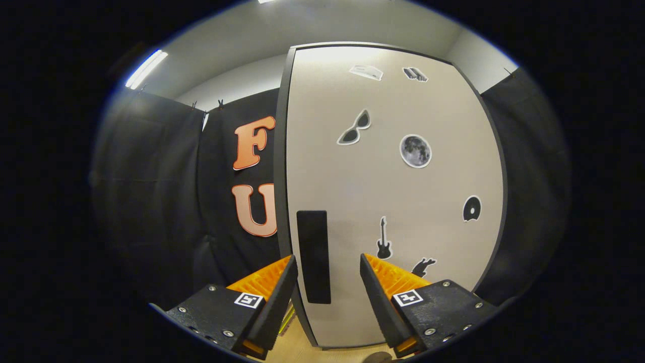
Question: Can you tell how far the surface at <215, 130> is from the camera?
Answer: 871 millimeters

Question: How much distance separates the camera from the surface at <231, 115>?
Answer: 871 millimeters

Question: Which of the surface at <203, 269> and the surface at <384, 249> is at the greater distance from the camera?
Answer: the surface at <203, 269>

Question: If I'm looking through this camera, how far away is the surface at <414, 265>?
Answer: 171 millimeters

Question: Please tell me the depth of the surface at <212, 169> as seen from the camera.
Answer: 845 millimeters

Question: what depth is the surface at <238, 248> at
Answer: 814 millimeters

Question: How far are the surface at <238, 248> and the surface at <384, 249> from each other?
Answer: 932 millimeters

